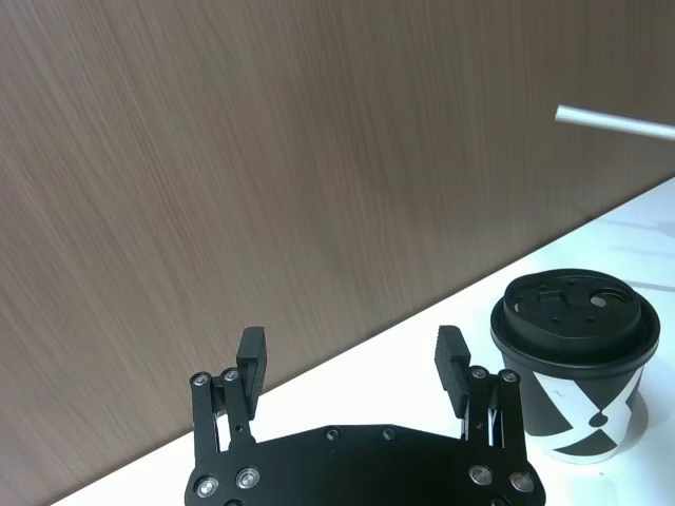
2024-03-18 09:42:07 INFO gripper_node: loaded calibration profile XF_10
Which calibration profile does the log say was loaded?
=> The log says profile XF_10 was loaded.
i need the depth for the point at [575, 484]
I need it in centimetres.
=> Roughly 25.4 centimetres.
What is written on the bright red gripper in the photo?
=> The gripper is black, not red
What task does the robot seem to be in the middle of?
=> Possibly reaching for an item
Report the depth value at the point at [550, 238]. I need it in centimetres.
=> Roughly 52.0 centimetres.
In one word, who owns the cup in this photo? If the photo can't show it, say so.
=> Unknown
